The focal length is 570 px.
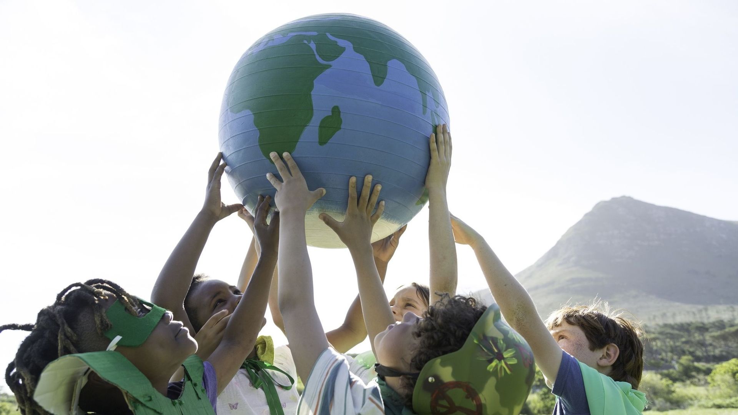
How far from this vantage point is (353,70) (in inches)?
114

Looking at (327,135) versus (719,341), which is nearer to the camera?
(327,135)

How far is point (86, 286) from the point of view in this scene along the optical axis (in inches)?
85.3

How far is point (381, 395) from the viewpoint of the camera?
2.02 m

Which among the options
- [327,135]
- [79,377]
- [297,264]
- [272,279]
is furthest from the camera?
[272,279]

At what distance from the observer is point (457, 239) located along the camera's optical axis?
3357 millimetres

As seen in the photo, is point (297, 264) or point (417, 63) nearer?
point (297, 264)

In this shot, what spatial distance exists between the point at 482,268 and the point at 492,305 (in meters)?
1.19

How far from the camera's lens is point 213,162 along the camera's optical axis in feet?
10.6

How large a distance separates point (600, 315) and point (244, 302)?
1.92 meters

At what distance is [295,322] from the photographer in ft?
7.26

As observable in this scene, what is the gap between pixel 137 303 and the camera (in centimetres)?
221

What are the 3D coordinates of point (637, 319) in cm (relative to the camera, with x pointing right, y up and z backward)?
(169, -70, -361)

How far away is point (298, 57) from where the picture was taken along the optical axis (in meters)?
2.94

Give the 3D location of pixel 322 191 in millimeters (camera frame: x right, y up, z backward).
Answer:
(-229, 80, -2811)

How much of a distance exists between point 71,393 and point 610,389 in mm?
2289

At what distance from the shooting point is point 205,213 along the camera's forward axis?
323 cm

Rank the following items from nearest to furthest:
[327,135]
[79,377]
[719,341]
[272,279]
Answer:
[79,377], [327,135], [272,279], [719,341]

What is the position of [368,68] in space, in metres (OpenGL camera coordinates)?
(0.00, 0.71, -2.94)

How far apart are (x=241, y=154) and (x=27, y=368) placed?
55.7 inches

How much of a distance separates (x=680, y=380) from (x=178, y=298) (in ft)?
91.1

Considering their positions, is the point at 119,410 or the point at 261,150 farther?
the point at 261,150

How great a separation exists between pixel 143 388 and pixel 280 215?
99 centimetres
